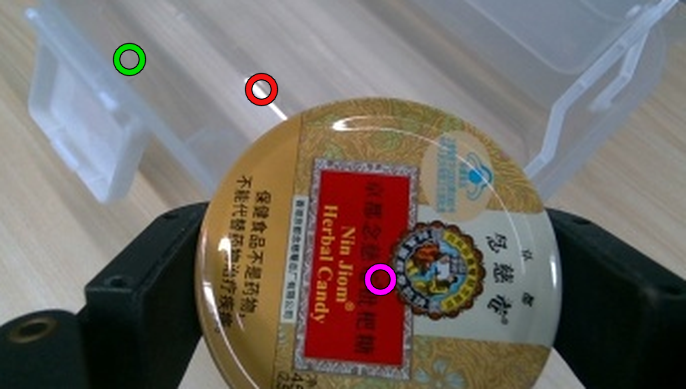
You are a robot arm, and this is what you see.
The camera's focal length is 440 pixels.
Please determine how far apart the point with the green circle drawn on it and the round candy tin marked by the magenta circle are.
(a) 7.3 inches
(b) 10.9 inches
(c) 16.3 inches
(b) 10.9 inches
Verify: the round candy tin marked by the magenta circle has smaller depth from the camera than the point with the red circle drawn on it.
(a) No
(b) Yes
(b) Yes
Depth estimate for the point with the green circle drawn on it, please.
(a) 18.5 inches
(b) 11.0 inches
(b) 11.0 inches
